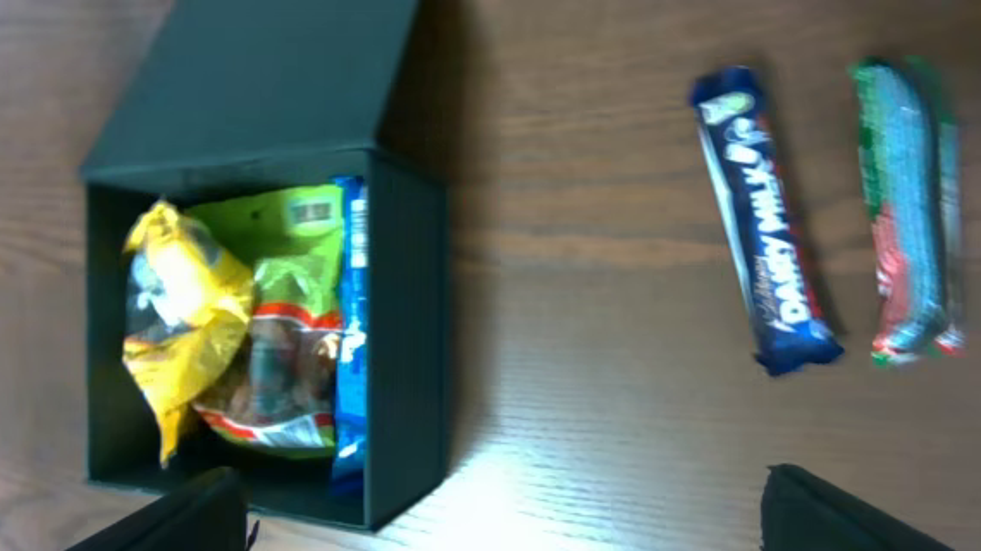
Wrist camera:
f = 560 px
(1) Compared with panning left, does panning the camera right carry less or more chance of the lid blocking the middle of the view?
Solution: less
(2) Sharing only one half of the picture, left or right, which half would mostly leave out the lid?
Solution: right
